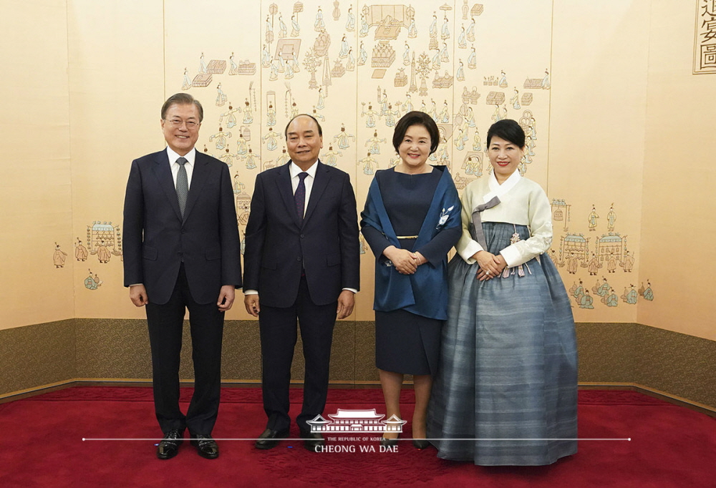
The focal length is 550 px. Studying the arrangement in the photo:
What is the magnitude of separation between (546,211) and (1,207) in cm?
346

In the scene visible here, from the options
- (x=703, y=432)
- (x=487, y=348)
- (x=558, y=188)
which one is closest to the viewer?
(x=487, y=348)

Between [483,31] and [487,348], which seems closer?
[487,348]

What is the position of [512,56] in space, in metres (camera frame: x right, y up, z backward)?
(1.09, 1.32, -3.88)

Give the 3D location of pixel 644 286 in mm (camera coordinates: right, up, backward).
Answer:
(2062, -307, -3971)

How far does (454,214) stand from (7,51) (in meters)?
3.14

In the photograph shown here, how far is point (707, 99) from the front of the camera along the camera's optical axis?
360 cm

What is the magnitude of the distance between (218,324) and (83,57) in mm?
2272

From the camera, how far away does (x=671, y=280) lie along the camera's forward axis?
3.82m

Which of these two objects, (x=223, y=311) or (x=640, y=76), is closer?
(x=223, y=311)

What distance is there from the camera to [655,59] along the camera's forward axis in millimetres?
3832

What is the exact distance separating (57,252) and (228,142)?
1.45 meters

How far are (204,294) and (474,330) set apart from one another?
1.42 metres

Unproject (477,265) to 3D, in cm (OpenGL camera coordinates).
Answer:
(63, -12, -291)

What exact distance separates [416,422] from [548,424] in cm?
69

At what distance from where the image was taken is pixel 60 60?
12.6ft

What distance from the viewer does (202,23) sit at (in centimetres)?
386

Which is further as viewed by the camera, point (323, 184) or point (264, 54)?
point (264, 54)

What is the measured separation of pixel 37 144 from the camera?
380 centimetres

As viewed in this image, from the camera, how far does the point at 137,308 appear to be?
4.01 metres

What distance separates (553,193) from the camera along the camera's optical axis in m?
3.97

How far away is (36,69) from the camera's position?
3766 millimetres

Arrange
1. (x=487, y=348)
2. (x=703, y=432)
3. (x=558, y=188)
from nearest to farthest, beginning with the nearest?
(x=487, y=348) < (x=703, y=432) < (x=558, y=188)
